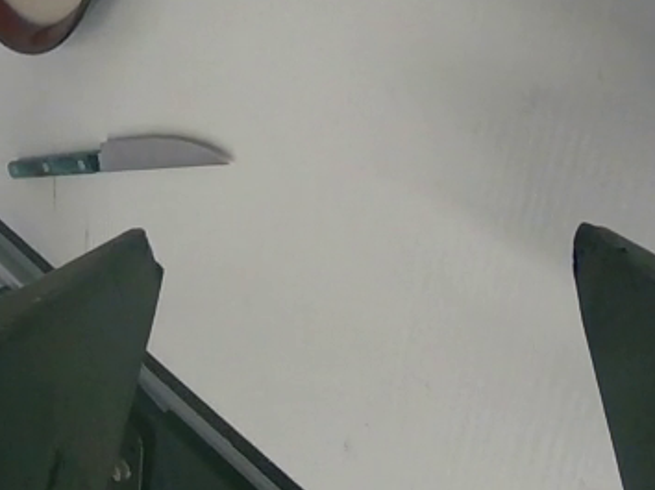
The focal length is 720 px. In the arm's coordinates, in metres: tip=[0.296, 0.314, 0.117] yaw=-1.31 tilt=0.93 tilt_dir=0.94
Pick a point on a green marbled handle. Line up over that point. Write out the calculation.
Green marbled handle: at (67, 163)
Going straight down, the gripper lands at: (582, 165)
Gap right in the picture ≈ -0.323 m
Gap up in the picture ≈ -0.042 m
Picture right, in the arm's axes = (cos(yaw), sin(yaw)) = (cos(-1.31), sin(-1.31)) = (0.258, -0.966)
Picture up, in the arm's axes = (-sin(yaw), cos(yaw)) = (0.966, 0.258)
Move = gap right × picture right + gap up × picture up = -0.323 × (0.258, -0.966) + (-0.042) × (0.966, 0.258) = (-0.124, 0.301) m
New position = tip + move = (0.296, 0.314) + (-0.124, 0.301) = (0.172, 0.615) m
Length of the move = √((-0.124)² + 0.301²) = 0.326 m
Lined up before moving (within 0.02 m)? 0.326 ≥ 0.02, so no
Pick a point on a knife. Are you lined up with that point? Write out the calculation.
Knife: at (148, 150)
Going straight down, the gripper lands at: (582, 165)
Gap right in the picture ≈ -0.238 m
Gap up in the picture ≈ -0.024 m, after correcting for the viewing angle (in raw pixels, the point is above the landing spot)
Picture right, in the arm's axes = (cos(yaw), sin(yaw)) = (cos(-1.31), sin(-1.31)) = (0.258, -0.966)
Picture up, in the arm's axes = (-sin(yaw), cos(yaw)) = (0.966, 0.258)
Move = gap right × picture right + gap up × picture up = -0.238 × (0.258, -0.966) + (-0.024) × (0.966, 0.258) = (-0.085, 0.224) m
New position = tip + move = (0.296, 0.314) + (-0.085, 0.224) = (0.211, 0.538) m
Length of the move = √((-0.085)² + 0.224²) = 0.240 m
Lined up (within 0.02 m)? 0.240 ≥ 0.02, so no
